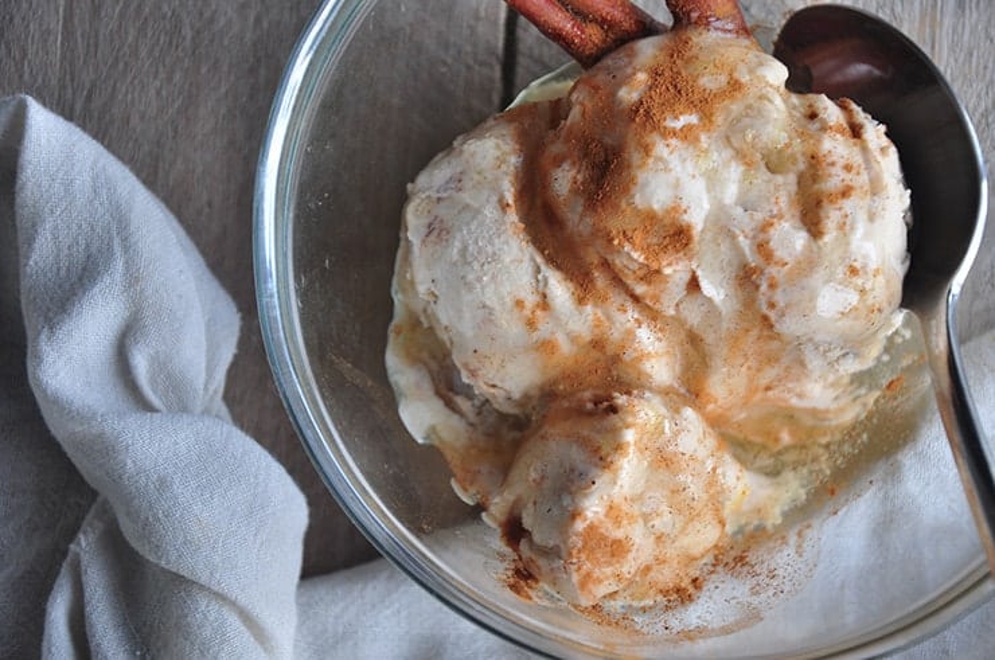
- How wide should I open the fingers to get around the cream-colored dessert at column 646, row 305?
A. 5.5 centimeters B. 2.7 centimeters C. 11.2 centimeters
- C
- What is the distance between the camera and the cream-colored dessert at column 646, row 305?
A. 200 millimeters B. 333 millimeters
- B
